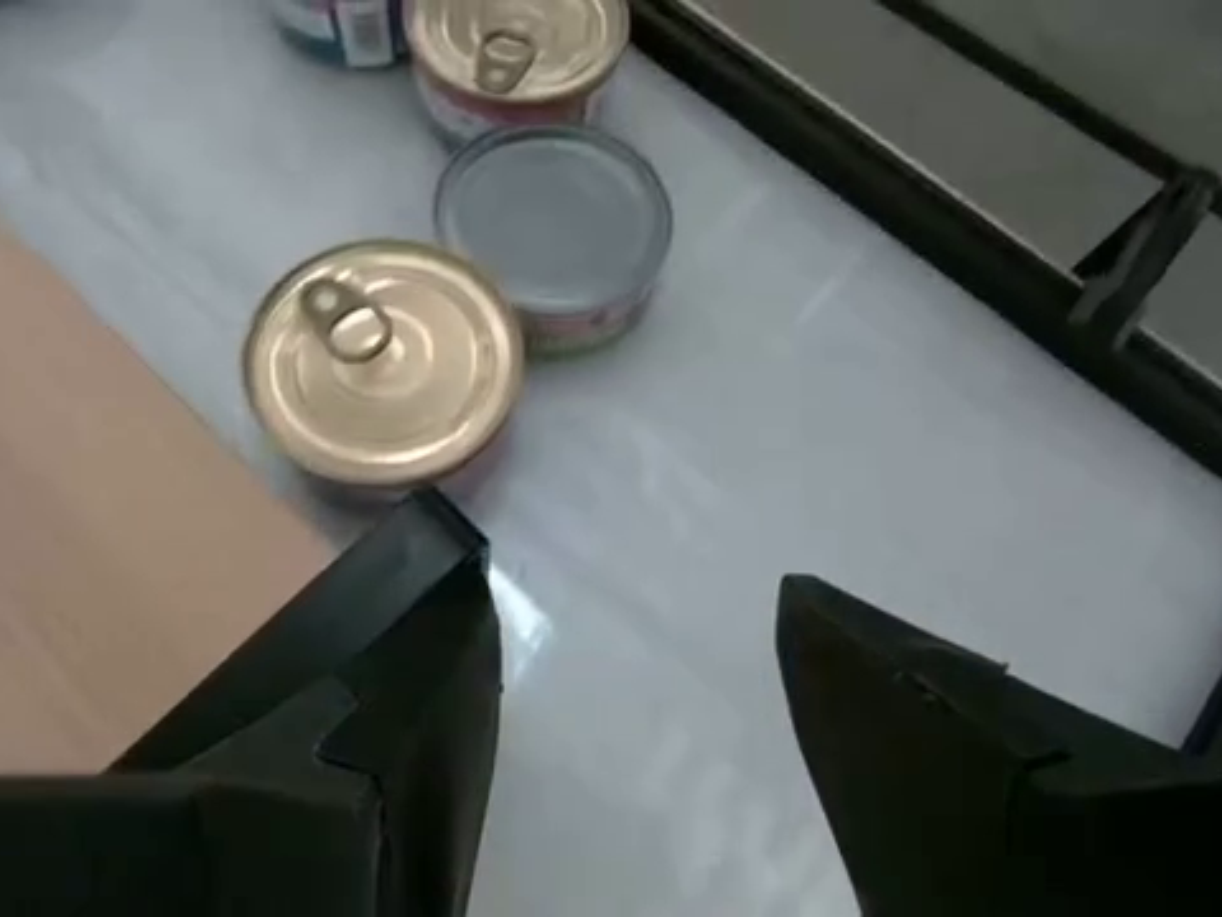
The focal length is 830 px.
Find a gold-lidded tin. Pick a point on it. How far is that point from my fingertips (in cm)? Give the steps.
Where the fingertips would meet: at (644, 603), depth: about 10.9 cm
Gold-lidded tin: at (385, 362), depth: about 24.7 cm
Forward = object depth - fingertip depth = 24.7 - 10.9 = 13.8 cm
Right of the fingertips: about -6.4 cm
Down from the fingertips: about -4.8 cm
Straight-line distance = sqrt(forward^2 + right^2 + down^2) = sqrt(13.8^2 + (-6.4)^2 + (-4.8)^2) = 16.0 cm
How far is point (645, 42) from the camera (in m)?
0.374
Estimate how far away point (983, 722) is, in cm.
6.5
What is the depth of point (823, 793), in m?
0.091
